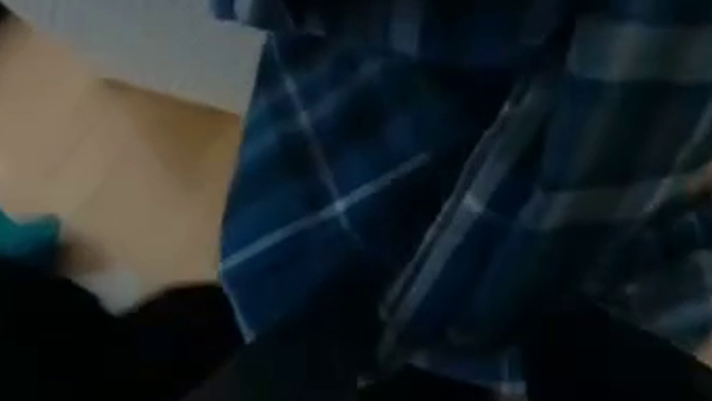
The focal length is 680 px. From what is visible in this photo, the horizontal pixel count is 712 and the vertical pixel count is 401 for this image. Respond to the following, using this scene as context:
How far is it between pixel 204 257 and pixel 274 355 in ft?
0.714

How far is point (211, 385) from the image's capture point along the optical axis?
71mm

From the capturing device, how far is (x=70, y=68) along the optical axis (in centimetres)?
35.7

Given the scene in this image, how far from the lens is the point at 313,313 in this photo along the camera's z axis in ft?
0.297

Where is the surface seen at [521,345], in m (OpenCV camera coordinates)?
(0.025, 0.022, 0.102)

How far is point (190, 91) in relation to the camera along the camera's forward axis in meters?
0.308

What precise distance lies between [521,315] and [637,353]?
2.4 cm

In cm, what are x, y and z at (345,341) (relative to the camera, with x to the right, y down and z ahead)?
(-0.1, 1.8, 8.9)

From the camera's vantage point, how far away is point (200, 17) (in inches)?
9.02

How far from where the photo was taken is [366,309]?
0.099 metres

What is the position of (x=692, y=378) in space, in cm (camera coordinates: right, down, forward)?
(3.6, 1.9, 7.1)

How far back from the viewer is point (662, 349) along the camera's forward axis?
7.8cm

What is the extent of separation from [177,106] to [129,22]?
7.5 cm

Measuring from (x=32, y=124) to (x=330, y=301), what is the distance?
11.83 inches

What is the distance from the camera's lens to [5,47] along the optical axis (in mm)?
376

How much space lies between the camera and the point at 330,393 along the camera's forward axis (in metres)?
0.080
